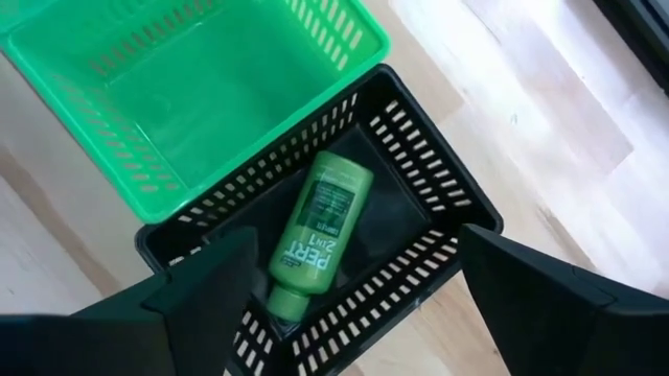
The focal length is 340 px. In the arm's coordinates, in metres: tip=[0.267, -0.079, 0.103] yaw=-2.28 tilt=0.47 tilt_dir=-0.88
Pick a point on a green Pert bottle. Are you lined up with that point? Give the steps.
Green Pert bottle: at (319, 224)
Spot straight below the gripper: (337, 235)
Error right in the image ≈ -0.011 m
Error up in the image ≈ 0.007 m
Image right, in the arm's axes = (cos(yaw), sin(yaw)) = (cos(-2.28), sin(-2.28)) = (-0.651, -0.759)
Image up, in the arm's axes = (-sin(yaw), cos(yaw)) = (0.759, -0.651)
Move = error right * image right + error up * image up = -0.011 * (-0.651, -0.759) + 0.007 * (0.759, -0.651) = (0.012, 0.004) m
New position = tip + move = (0.267, -0.079) + (0.012, 0.004) = (0.279, -0.075) m
Distance to move = sqrt(0.012^2 + 0.004^2) = 0.013 m
Lined up (within 0.02 m)? 0.013 < 0.02, so yes
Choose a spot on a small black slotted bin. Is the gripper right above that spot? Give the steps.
Small black slotted bin: at (418, 157)
Spot straight below the gripper: (337, 235)
Error right in the image ≈ 0.048 m
Error up in the image ≈ 0.047 m
Image right, in the arm's axes = (cos(yaw), sin(yaw)) = (cos(-2.28), sin(-2.28)) = (-0.651, -0.759)
Image up, in the arm's axes = (-sin(yaw), cos(yaw)) = (0.759, -0.651)
Move = error right * image right + error up * image up = 0.048 * (-0.651, -0.759) + 0.047 * (0.759, -0.651) = (0.004, -0.067) m
New position = tip + move = (0.267, -0.079) + (0.004, -0.067) = (0.271, -0.146) m
Distance to move = sqrt(0.004^2 + (-0.067)^2) = 0.067 m
Lined up (within 0.02 m)? 0.067 >= 0.02, so no
